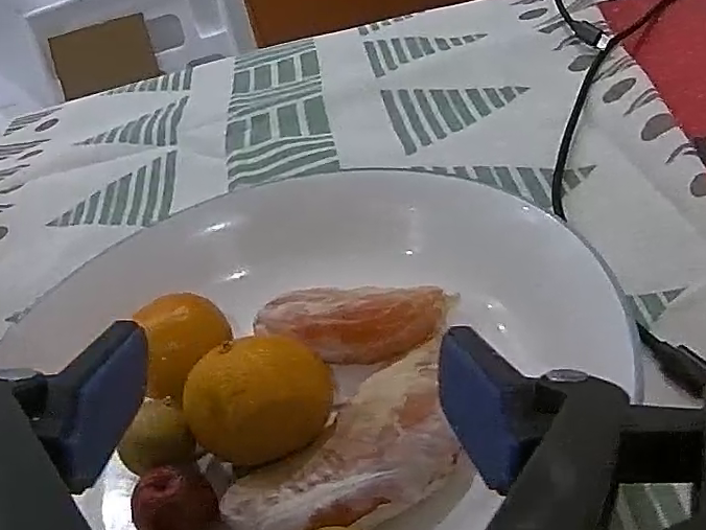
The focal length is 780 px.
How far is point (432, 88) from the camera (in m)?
0.413
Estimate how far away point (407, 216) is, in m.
0.271
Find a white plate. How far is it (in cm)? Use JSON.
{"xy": [541, 299], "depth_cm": 22.2}
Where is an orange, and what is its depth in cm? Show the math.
Position in the image: (257, 398)
Edges: (188, 426), (329, 370)
Size in the image = sqrt((329 - 188)**2 + (426 - 370)**2) = 152 px
True size ~ 4.4 cm
Distance from the camera = focal length * true size / size in the image = 780 * 4.4 / 152 = 22.6 cm
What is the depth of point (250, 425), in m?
0.207
